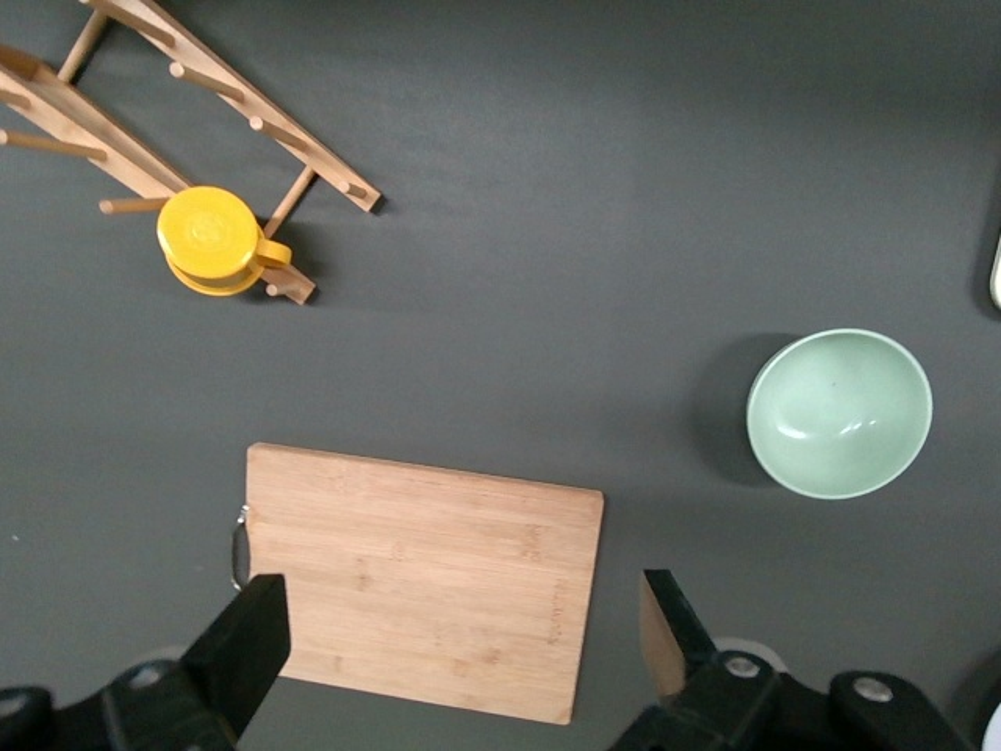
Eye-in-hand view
[request] In physical terms, which is narrower: the green bowl at column 839, row 406 or the wooden cutting board at column 440, row 582?
[reply] The green bowl
[request] The yellow cup at column 216, row 249 needs to end up where the green bowl at column 839, row 406 is; how far left/right, up/down and forward/back should it go by the camera's axes? No need to be exact.
[reply] Right by 49 centimeters / down by 12 centimeters / forward by 7 centimeters
[request] To put the wooden cutting board at column 440, row 582 where the yellow cup at column 216, row 249 is, should it go right or left in the photo?
[reply] Left
[request] On the screen, which way vertically is the wooden cutting board at column 440, row 582 from the green bowl at column 839, row 406? Up or down?
[reply] Down
